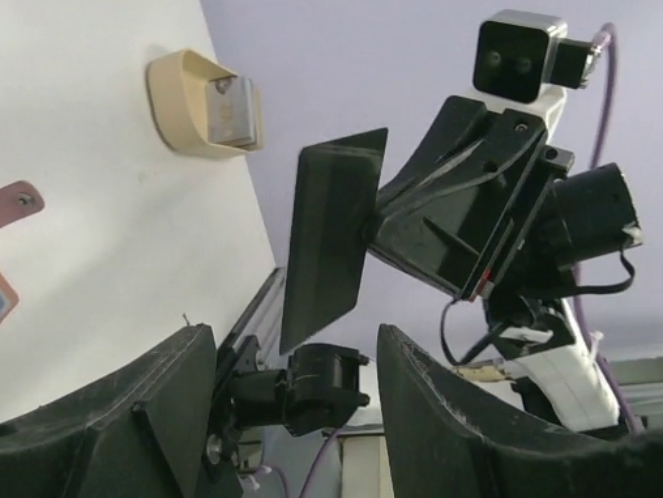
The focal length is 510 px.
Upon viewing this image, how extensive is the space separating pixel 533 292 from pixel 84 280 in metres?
0.33

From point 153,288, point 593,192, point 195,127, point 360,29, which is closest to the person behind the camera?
point 593,192

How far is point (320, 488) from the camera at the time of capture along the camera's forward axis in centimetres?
82.0

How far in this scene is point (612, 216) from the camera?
0.32 meters

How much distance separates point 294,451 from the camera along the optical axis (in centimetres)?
74.0

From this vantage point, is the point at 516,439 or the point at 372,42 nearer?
the point at 516,439

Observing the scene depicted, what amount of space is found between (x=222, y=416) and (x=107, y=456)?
495 millimetres

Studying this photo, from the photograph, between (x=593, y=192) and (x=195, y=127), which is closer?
(x=593, y=192)

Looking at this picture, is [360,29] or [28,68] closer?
[28,68]

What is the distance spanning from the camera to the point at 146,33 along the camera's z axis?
534 millimetres

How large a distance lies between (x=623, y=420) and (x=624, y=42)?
46.8 cm

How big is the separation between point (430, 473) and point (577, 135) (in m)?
0.72

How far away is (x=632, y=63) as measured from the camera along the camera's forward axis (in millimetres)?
666

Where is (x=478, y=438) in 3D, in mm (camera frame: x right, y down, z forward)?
(19, 24, 65)

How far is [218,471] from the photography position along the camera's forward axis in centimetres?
51.1

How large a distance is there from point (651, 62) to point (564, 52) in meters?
0.49

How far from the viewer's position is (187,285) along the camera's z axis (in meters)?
0.53

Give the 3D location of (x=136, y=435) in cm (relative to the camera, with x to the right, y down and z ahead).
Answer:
(-3.2, 3.0, 8.0)

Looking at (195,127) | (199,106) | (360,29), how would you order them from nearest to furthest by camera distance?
(195,127) < (199,106) < (360,29)

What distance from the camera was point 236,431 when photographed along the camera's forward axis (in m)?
0.55

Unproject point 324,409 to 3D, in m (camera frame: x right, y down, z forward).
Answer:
(-0.007, 0.161, 0.505)

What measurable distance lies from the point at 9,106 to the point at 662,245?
802 millimetres

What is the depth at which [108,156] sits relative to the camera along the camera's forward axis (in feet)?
1.43
